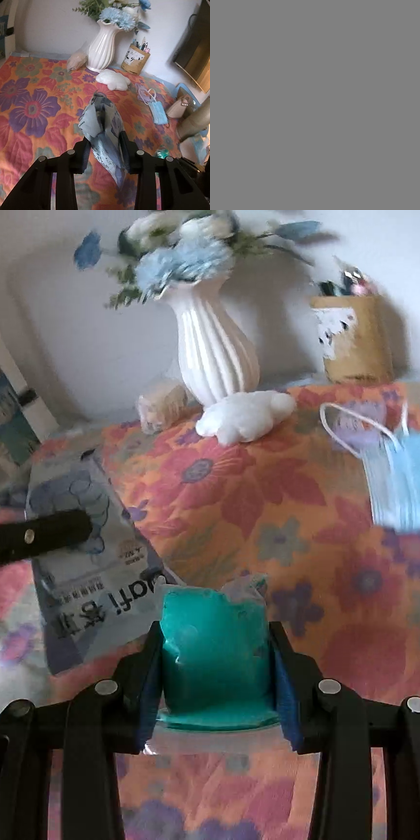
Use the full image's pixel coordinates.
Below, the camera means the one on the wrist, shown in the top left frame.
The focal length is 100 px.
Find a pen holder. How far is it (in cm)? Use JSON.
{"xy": [136, 61], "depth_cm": 35.7}
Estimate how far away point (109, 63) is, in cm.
30.3
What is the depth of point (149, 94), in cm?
30.5
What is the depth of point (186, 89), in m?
0.549
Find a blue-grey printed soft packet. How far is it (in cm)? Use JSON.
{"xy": [103, 123], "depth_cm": 10.0}
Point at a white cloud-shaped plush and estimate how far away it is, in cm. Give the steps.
Location: (113, 79)
Edges: (100, 72), (127, 89)
Apparent span = √((127 − 100)² + (89 − 72)²) = 32 px
Real span ≈ 8.7 cm
Depth = focal length × real span / apparent span = 100 × 8.7 / 32 = 27.2 cm
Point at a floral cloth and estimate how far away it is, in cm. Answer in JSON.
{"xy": [30, 103], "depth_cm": 16.3}
